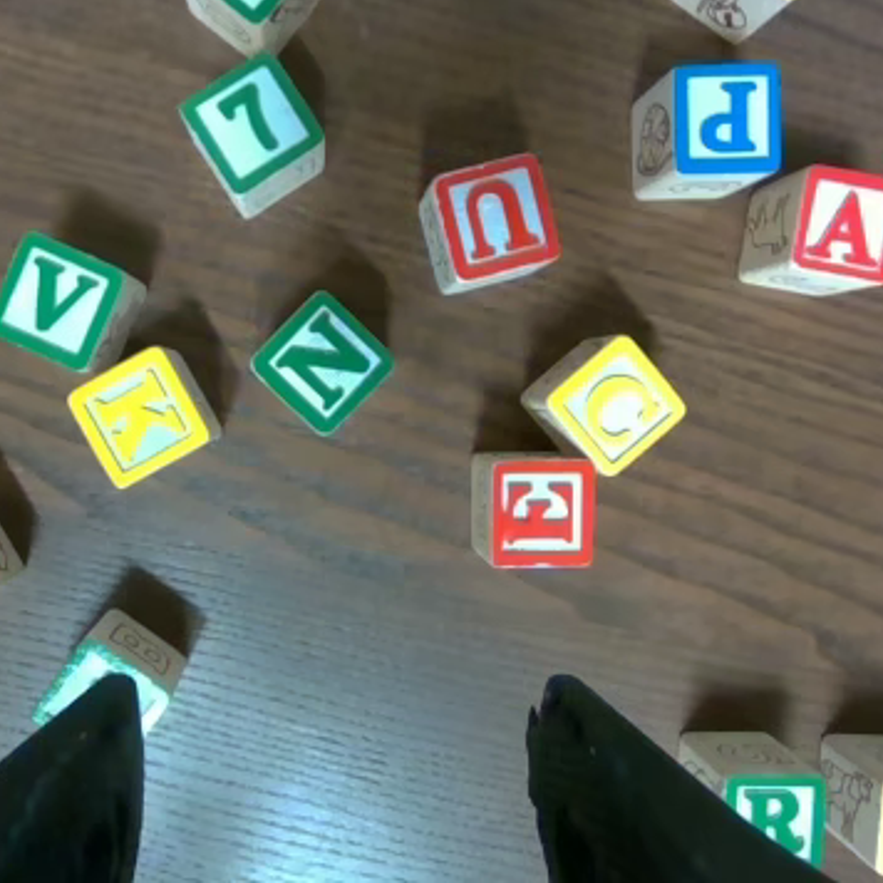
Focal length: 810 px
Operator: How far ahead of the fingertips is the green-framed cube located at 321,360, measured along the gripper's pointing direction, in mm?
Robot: Approximately 137mm.
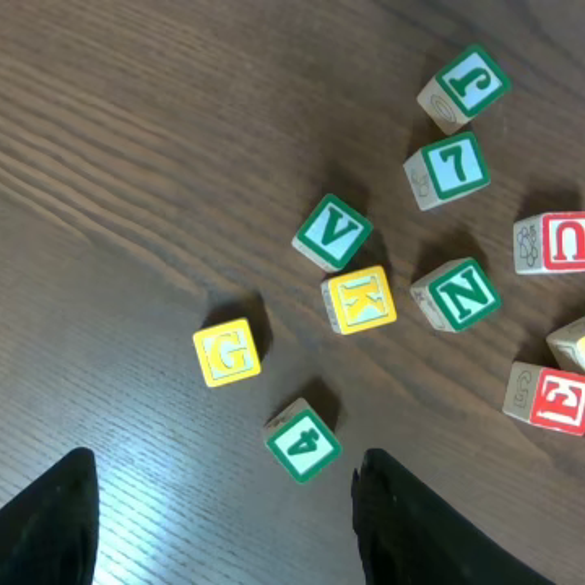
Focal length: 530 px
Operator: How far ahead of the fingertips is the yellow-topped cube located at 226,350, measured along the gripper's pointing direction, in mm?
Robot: Approximately 166mm.
